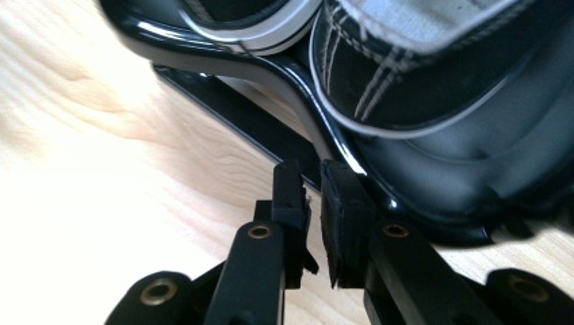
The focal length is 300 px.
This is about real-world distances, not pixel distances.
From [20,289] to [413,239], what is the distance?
280mm

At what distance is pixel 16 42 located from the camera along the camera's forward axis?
0.27 metres

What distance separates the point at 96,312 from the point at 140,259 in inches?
1.79

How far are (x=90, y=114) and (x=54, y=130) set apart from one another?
0.03 m

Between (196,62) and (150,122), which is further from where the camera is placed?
(150,122)

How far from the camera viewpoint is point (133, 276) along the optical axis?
221 millimetres

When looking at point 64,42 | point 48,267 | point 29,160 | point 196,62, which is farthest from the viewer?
point 64,42

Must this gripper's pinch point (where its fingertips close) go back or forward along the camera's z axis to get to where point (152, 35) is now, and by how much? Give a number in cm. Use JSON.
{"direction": "forward", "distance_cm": 4.0}

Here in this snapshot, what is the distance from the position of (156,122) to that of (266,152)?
10.0cm

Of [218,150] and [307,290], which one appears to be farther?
[218,150]

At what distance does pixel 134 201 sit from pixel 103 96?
101mm

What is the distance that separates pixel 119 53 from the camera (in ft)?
0.90

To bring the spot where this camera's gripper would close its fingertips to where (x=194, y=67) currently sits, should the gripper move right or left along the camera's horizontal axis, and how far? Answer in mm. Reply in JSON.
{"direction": "left", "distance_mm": 59}

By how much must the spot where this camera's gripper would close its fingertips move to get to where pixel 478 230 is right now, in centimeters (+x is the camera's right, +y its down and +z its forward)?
(7.7, 2.4, 1.8)

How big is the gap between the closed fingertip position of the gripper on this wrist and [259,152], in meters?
0.14

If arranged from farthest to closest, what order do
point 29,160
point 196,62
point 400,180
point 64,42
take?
point 64,42
point 29,160
point 196,62
point 400,180

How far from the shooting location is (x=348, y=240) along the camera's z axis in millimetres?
78

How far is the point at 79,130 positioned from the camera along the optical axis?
25.1cm

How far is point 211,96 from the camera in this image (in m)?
0.25

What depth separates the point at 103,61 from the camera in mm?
270

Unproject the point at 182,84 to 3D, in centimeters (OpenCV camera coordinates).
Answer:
(-9.1, -6.7, 25.5)

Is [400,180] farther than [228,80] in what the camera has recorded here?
No

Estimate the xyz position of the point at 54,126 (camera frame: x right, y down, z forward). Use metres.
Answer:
(-0.200, -0.031, 0.251)

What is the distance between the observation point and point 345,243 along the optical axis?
78 mm

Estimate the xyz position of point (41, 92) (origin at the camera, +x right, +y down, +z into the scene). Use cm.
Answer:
(-21.8, -6.2, 26.0)

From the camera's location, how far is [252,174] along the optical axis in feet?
0.81

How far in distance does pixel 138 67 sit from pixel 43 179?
0.12 m
